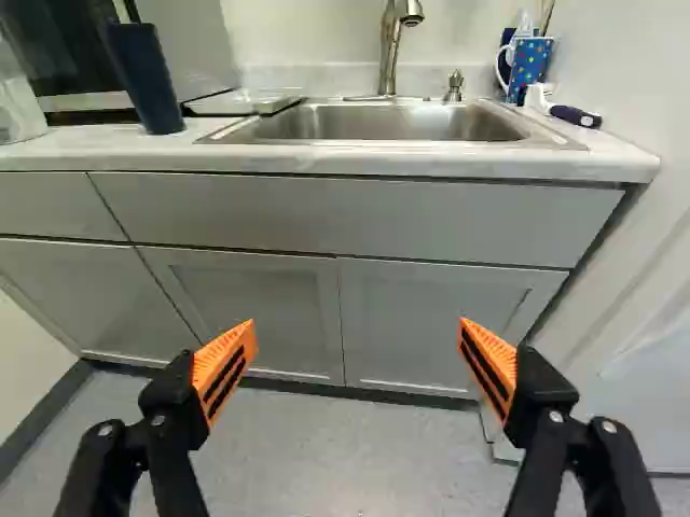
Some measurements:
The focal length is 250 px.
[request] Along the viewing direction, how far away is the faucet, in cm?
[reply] 61 cm.
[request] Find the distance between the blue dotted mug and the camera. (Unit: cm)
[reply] 58 cm.
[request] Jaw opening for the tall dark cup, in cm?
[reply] 8 cm.
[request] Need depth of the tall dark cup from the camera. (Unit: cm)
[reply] 40 cm.
